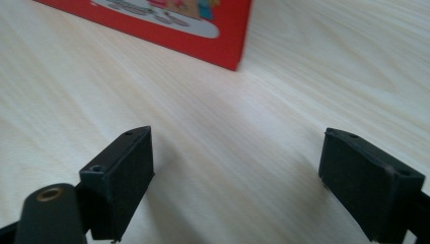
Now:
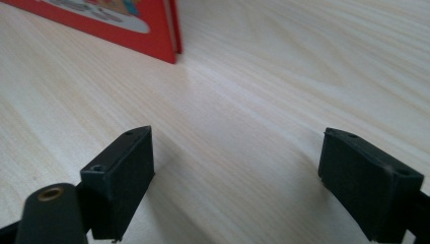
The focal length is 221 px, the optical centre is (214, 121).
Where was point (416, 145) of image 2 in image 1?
out of view
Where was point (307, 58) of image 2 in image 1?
[359, 63]
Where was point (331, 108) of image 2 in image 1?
[385, 114]
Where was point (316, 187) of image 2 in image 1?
moved
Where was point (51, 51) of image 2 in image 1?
[103, 43]
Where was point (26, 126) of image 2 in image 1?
[84, 115]
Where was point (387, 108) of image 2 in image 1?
out of view
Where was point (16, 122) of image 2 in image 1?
[74, 111]
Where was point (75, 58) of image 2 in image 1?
[127, 51]
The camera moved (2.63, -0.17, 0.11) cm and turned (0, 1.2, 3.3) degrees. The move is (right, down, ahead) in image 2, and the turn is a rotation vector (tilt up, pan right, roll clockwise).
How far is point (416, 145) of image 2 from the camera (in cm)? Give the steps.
Same point in image 1: out of view, so can't triangulate
Depth ≈ 10.8 cm
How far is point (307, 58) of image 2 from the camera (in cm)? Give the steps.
Same point in image 1: (359, 63)
Lens distortion: small
Corrected for the turn = (359, 63) rotated by (0, -1.2, -3.3) degrees = (349, 56)
Disparity in x = 349 − 307 = 42 px
Pixels from centre = 349 − 214 = 135 px
Depth = (focal length × move right − pixels from centre × move ahead) / disparity = (221 × 2.63 − 135 × 0.11) / 42 = (581.23 − 14.85) / 42 = 566.38 / 42 = 13.5 cm
